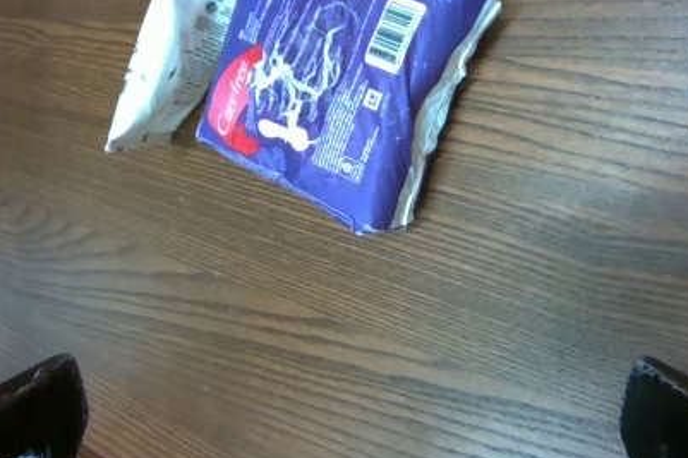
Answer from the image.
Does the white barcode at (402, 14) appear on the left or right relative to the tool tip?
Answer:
right
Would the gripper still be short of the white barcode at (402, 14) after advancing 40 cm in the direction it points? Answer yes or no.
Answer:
no
